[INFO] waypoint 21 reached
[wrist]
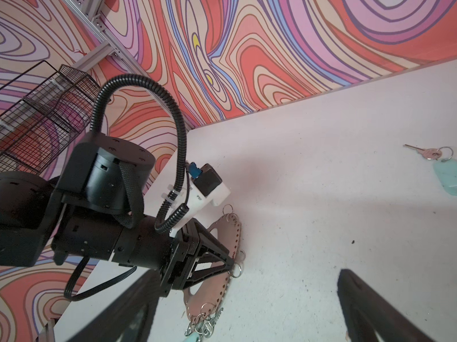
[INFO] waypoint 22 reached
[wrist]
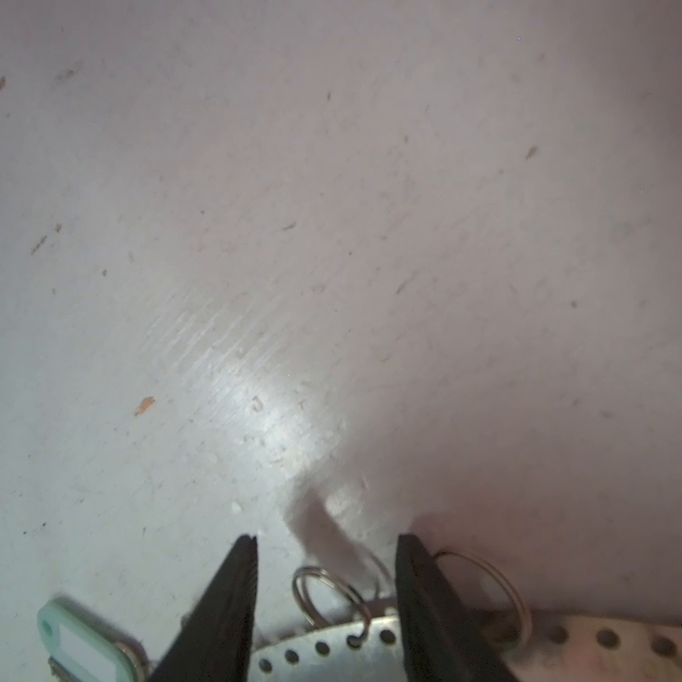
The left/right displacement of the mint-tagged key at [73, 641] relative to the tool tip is 9.0 cm to the left.
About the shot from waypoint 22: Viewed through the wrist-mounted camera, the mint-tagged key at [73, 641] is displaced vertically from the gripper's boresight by 7.0 cm down.
